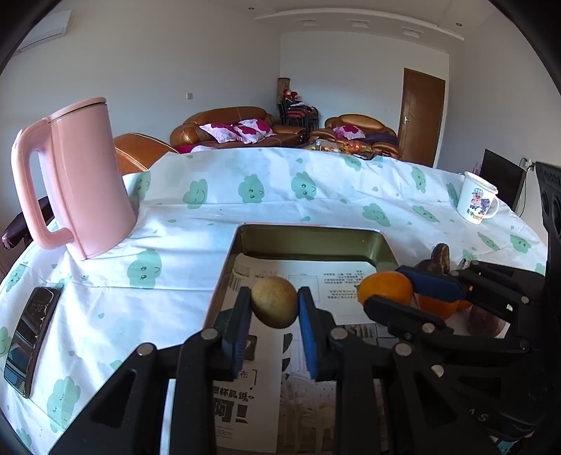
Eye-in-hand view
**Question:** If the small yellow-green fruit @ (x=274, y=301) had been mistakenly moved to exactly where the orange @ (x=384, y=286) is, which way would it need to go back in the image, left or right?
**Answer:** Left.

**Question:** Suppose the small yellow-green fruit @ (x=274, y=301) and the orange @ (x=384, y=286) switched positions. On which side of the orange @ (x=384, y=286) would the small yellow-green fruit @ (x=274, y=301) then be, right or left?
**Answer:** Right.

